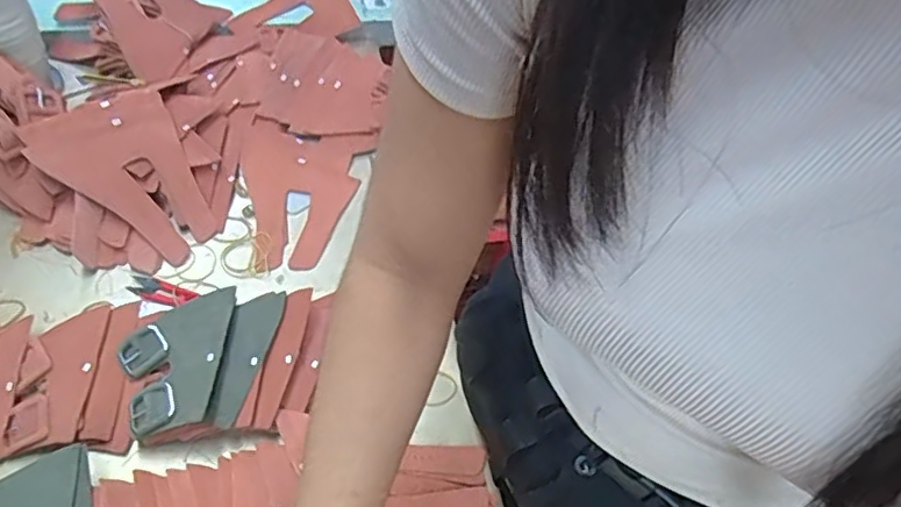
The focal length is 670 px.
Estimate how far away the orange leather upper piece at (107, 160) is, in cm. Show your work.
Endpoints: (102, 98), (175, 266)
Actual size ≈ 20.2 cm
Size in the image = √((175 − 102)² + (266 − 98)²) = 183 px
Depth = focal length × actual size / size in the image = 670 × 20.2 / 183 = 74.0 cm
